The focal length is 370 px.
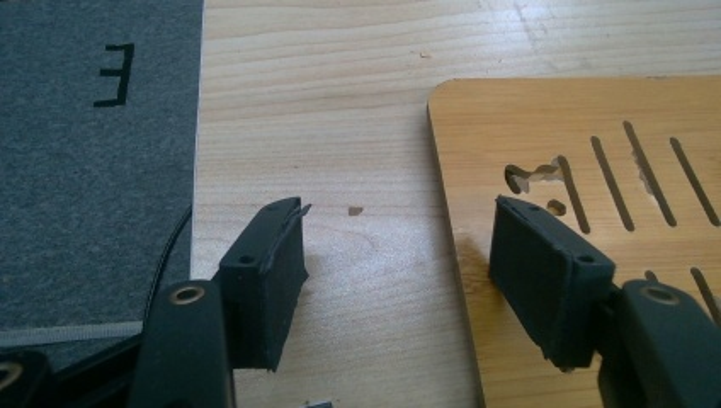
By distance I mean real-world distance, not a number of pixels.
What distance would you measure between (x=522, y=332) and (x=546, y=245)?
38 millimetres

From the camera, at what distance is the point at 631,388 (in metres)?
0.058

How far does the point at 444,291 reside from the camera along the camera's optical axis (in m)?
0.118

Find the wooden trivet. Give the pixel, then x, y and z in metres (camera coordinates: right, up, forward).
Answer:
[597,170], at (0.078, 0.011, 0.121)

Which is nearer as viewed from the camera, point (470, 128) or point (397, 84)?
point (470, 128)

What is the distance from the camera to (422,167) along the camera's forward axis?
0.137 m

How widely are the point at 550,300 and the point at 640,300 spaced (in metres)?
0.017

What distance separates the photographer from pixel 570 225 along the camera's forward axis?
0.348ft

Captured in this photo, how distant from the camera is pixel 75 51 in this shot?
3.072 ft

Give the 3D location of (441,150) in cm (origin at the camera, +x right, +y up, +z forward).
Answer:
(2.5, 1.7, 11.6)

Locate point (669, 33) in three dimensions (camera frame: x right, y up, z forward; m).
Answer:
(0.149, 0.083, 0.177)

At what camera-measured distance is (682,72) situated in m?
0.166

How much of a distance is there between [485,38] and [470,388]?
0.145m

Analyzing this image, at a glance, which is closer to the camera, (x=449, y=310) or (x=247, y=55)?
(x=449, y=310)

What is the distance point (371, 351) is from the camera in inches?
4.32

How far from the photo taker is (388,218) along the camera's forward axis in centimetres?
12.7

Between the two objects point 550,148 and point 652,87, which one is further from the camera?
point 652,87

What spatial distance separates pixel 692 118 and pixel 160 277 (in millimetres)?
800
